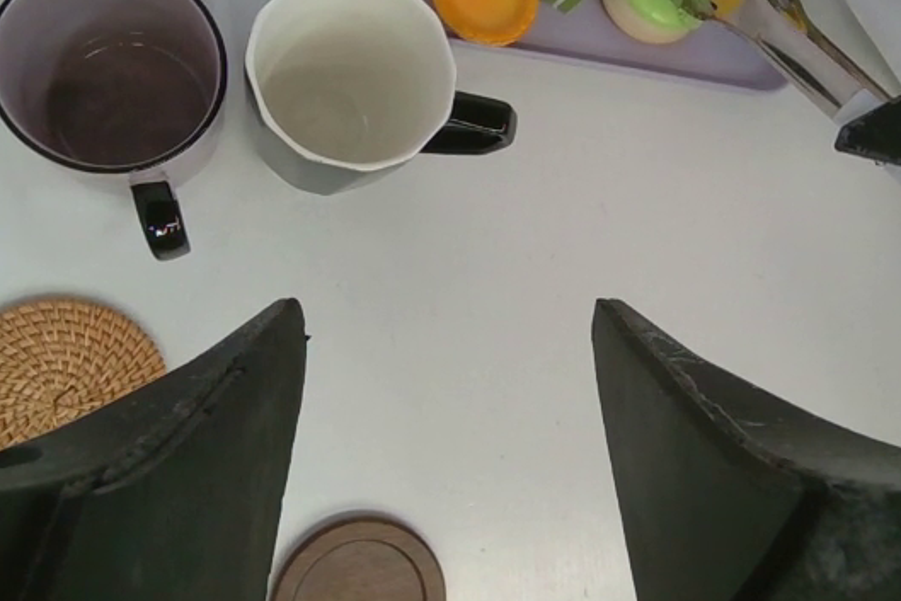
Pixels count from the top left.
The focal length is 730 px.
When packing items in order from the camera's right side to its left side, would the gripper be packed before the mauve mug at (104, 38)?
yes
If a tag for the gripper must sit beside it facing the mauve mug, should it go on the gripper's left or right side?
left
